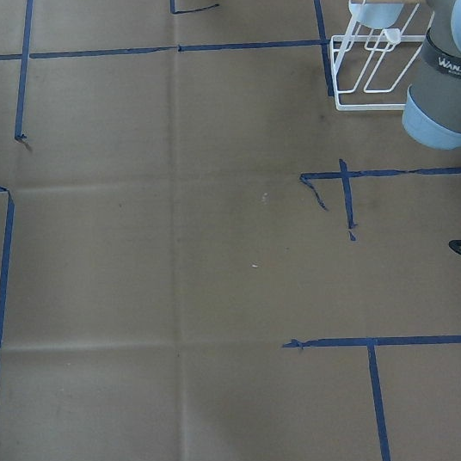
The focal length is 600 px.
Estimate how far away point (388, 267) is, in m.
0.818
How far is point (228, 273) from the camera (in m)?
0.825
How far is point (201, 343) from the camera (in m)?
0.786
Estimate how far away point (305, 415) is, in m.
0.744
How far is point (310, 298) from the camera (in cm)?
80.2
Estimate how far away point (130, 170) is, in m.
0.898
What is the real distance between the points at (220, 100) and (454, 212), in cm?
37.5
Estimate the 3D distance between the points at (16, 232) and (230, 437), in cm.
40.2
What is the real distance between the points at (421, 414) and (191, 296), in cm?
31.8
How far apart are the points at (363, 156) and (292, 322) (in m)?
0.275
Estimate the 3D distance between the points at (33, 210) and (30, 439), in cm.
31.2
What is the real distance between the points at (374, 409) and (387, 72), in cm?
50.6
